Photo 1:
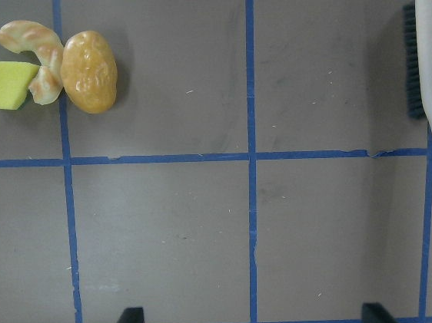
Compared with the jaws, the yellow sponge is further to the left in the image.
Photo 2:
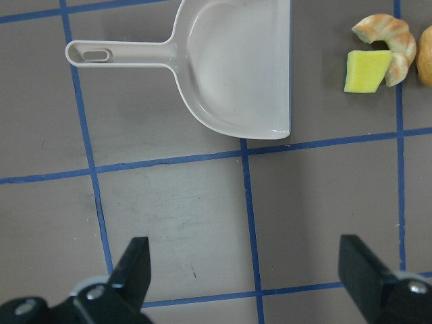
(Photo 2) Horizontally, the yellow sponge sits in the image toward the right.
